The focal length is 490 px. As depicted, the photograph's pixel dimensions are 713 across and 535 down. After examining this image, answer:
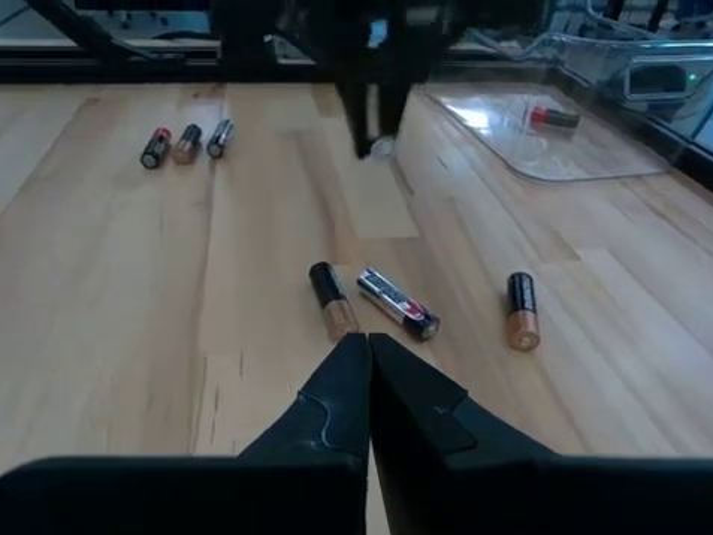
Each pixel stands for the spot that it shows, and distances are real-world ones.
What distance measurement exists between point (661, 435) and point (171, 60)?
1.736 feet

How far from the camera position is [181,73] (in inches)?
20.35

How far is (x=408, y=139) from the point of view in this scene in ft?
1.451

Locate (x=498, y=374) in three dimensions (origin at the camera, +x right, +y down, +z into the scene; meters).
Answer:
(0.066, 0.051, 0.236)

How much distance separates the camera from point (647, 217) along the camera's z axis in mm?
366

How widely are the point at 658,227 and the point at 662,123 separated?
0.477 feet

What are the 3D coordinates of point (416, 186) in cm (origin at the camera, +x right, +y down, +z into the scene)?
(4.4, -6.1, 37.5)

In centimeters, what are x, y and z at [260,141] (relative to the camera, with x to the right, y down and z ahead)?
(-8.3, -10.9, 41.7)

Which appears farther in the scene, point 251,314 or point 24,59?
point 24,59

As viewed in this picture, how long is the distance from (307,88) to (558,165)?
272 millimetres

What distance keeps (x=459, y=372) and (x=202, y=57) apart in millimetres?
462

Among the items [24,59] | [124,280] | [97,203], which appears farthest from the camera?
[24,59]

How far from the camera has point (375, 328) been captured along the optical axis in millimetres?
252

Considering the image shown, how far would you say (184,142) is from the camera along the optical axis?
38.2 cm

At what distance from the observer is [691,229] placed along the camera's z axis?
0.358 metres

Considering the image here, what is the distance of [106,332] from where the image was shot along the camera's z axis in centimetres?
23.1

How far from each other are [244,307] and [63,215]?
153mm

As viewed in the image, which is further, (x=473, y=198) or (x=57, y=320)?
(x=473, y=198)

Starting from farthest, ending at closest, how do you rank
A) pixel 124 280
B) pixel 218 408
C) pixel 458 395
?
1. pixel 124 280
2. pixel 218 408
3. pixel 458 395

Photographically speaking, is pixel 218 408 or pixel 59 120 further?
pixel 59 120

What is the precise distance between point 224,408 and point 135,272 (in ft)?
0.364

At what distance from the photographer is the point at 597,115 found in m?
0.513

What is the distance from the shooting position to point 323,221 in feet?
1.071
